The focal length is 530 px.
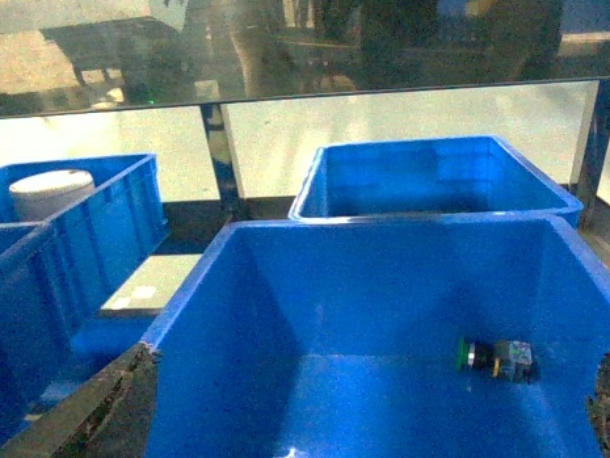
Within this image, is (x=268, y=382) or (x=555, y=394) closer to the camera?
(x=555, y=394)

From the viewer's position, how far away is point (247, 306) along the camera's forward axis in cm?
57.8

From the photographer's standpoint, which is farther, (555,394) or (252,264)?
(252,264)

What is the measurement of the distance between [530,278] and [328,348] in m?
0.240

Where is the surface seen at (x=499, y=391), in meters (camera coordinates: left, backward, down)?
(-0.202, -0.539, 0.170)

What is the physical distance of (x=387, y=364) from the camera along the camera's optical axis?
1.969ft

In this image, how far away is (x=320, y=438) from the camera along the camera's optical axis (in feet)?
1.681

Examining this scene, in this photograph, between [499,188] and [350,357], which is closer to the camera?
[350,357]

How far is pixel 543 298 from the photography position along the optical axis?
0.531 meters

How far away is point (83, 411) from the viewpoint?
7.8cm

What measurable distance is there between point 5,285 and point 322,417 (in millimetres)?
353

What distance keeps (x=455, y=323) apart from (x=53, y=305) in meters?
0.480

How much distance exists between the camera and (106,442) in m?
0.080

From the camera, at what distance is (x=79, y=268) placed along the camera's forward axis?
0.742 meters

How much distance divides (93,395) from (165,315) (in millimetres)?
339

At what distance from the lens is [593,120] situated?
2.894ft

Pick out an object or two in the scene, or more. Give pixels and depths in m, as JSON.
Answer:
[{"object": "green button", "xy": [496, 360], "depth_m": 0.544}]

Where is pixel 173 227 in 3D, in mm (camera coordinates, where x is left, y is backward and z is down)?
(261, -1064, -2)
